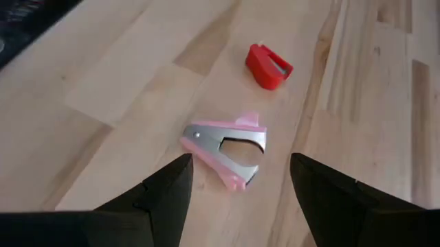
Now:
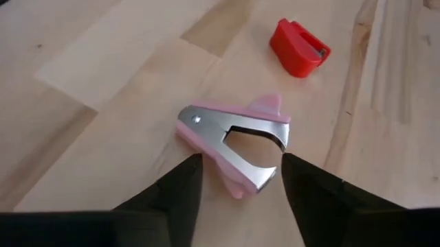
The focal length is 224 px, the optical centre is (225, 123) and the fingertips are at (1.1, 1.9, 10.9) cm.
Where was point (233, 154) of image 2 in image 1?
[227, 159]
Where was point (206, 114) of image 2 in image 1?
[204, 130]
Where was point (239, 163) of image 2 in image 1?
[231, 165]
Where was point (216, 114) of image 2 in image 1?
[211, 130]
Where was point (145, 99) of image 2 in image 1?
[148, 115]
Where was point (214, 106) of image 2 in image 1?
[209, 123]
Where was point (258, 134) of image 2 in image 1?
[243, 141]
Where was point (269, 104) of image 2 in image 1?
[250, 119]
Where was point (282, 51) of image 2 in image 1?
[254, 70]
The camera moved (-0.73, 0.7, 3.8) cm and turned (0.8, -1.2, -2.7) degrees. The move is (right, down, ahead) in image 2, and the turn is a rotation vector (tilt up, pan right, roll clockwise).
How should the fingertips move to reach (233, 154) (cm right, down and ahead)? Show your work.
Match in image 1: (227, 159)
Lens distortion: small
Without the rotation = (227, 159) rotated by (-0.8, 1.2, 2.7) degrees = (230, 162)
Shift in y = 162 − 154 = 8 px, too small to triangulate
Depth ≈ 10.5 cm
Right of the camera = (x − centre x) × depth ÷ focal length = (233 − 225) × 10.5 ÷ 224 = 0.4 cm
Down from the camera = (y − centre y) × depth ÷ focal length = (154 − 123) × 10.5 ÷ 224 = 1.5 cm
From the fingertips = (right, down, depth) − fingertips = (0.4, 1.5, 10.5) − (1.1, 1.9, 10.9) = (-0.7, -0.4, -0.4) cm
Between the fingers? yes
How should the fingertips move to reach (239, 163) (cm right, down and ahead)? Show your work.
Match in image 1: (231, 165)
Lens distortion: small
Without the rotation = (231, 165) rotated by (-0.8, 1.2, 2.7) degrees = (234, 169)
Shift in y = 169 − 163 = 6 px, too small to triangulate
Depth ≈ 10.3 cm
Right of the camera = (x − centre x) × depth ÷ focal length = (239 − 225) × 10.3 ÷ 224 = 0.6 cm
Down from the camera = (y − centre y) × depth ÷ focal length = (163 − 123) × 10.3 ÷ 224 = 1.8 cm
From the fingertips = (right, down, depth) − fingertips = (0.6, 1.8, 10.3) − (1.1, 1.9, 10.9) = (-0.5, -0.1, -0.6) cm
Between the fingers? yes
